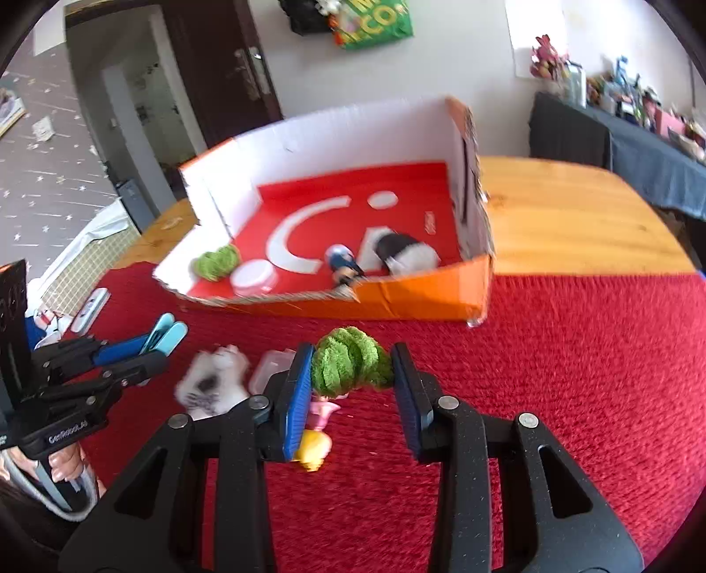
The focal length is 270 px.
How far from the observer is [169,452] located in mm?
50

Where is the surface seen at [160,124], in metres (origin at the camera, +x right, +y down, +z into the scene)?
(-3.435, -2.818, 3.408)

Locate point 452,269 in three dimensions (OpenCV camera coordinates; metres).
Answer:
(0.049, -0.005, 0.125)

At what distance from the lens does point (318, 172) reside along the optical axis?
0.328 meters

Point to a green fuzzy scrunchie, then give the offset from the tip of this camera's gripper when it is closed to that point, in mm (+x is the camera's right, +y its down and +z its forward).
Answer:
[351, 364], offset (-1, -3, -22)

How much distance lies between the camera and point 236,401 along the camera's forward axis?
14.7cm

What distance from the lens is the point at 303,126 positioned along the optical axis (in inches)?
11.48

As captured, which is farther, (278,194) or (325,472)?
(278,194)

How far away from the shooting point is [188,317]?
231 mm

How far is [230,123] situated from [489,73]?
129.2cm

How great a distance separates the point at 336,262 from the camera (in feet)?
0.668

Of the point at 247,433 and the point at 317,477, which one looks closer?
the point at 247,433

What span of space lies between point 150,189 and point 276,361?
289.5 cm

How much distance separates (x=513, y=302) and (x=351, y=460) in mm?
144

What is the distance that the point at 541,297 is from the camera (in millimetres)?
160

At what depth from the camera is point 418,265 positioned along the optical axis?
0.169 meters

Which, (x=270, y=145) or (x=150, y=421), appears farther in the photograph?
(x=270, y=145)

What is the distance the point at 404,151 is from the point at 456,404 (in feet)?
0.933
